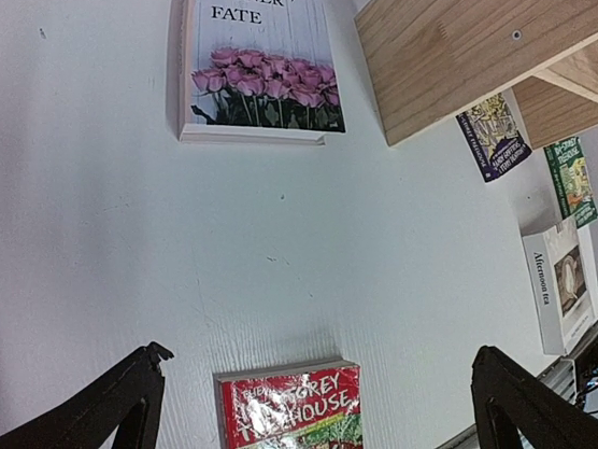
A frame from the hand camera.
The correct sideways move for the gripper to avoid the flower-cover book located at (259, 82) is to the right.
In this shot, the vertical image direction of the red Treehouse book located at (304, 406) with respect to the flower-cover book located at (259, 82) is down.
Looking at the red Treehouse book located at (304, 406), you'd find the gripper off to the right in this shot.
